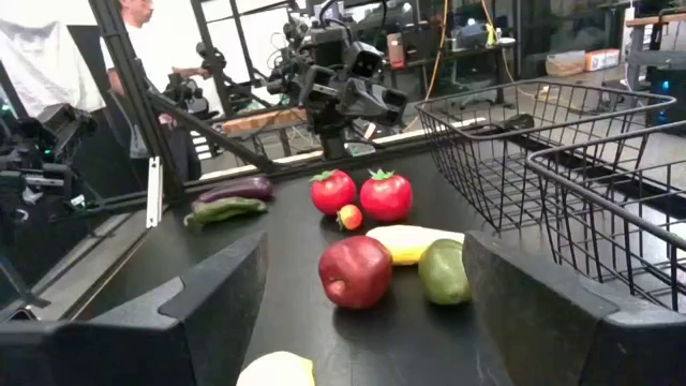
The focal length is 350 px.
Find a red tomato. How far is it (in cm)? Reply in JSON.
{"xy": [387, 189], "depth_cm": 45.6}
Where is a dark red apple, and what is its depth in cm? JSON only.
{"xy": [356, 262], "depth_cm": 31.4}
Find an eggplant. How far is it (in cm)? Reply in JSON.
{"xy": [251, 187], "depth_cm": 65.3}
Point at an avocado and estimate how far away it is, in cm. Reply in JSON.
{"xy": [442, 268], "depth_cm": 30.2}
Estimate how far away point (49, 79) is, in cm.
285.2
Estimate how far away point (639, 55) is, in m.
2.97
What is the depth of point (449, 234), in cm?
37.6
